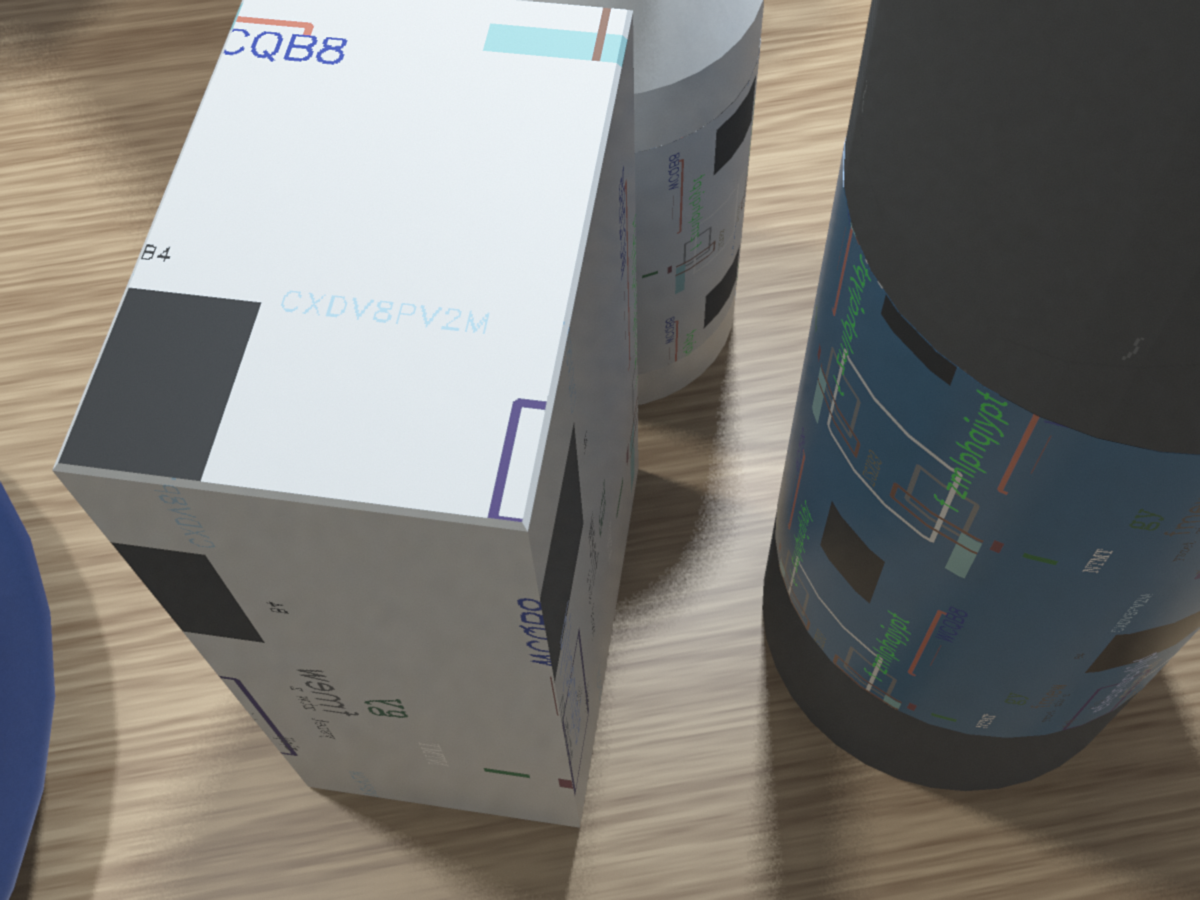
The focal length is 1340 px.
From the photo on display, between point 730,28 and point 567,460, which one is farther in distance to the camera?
point 730,28

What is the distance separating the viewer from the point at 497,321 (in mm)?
183

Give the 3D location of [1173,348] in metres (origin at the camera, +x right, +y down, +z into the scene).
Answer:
(0.064, -0.011, 0.150)

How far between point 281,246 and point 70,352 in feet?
0.671

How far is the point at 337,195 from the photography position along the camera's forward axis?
0.195 meters

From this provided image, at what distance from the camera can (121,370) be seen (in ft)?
0.593

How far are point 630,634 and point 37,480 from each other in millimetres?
161

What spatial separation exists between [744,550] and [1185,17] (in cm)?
22.6

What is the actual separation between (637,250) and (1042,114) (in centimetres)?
16.7

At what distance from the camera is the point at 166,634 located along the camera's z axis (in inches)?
12.85

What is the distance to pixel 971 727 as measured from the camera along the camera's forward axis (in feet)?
0.866

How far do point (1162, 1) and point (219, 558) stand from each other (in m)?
0.140

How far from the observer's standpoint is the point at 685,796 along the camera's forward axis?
303 mm

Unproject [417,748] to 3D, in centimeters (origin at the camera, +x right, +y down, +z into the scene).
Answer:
(-3.6, 5.9, 26.4)

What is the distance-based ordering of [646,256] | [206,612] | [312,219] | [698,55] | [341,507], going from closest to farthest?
[341,507] < [312,219] < [206,612] < [698,55] < [646,256]

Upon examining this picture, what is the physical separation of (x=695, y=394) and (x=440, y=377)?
183 millimetres

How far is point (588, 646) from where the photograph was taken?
0.877ft

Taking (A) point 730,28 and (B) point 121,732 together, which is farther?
(B) point 121,732

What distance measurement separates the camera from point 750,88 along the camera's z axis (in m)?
0.282

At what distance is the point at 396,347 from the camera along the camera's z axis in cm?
18.1

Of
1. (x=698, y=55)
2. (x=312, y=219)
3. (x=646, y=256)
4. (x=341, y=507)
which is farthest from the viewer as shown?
(x=646, y=256)

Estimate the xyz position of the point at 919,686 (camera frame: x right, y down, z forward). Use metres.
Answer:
(0.061, 0.045, 0.256)

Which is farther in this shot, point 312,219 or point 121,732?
point 121,732
